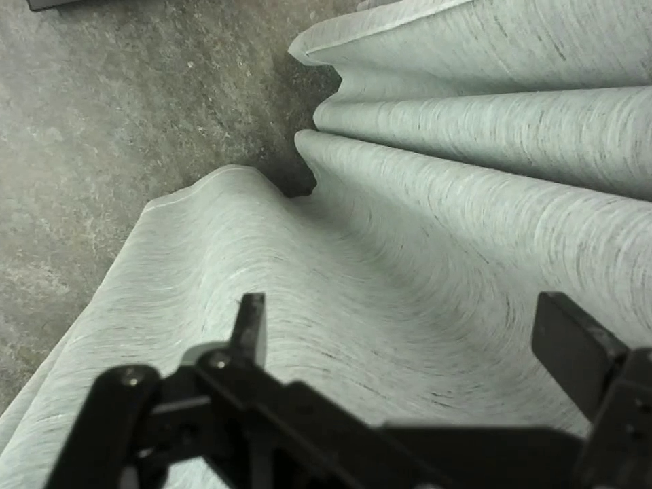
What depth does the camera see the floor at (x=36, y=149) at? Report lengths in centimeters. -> About 127.5 centimeters.
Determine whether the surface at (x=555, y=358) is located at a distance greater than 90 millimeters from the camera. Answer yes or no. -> Yes.
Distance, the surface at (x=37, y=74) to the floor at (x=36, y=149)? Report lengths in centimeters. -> About 19.0 centimeters apart.
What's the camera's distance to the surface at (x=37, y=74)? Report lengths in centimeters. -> 122.9 centimeters or so.
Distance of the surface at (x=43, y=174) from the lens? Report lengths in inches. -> Somewhere near 50.9 inches.
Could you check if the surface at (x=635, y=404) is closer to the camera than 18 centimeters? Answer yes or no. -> Yes.
